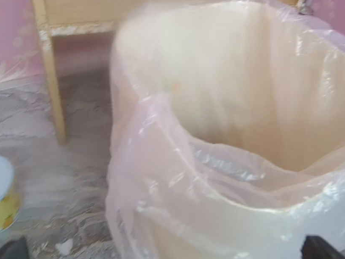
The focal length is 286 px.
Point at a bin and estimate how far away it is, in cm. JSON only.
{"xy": [245, 205], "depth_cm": 15.2}
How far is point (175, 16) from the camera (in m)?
0.295
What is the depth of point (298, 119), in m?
0.313
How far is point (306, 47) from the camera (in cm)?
29.2
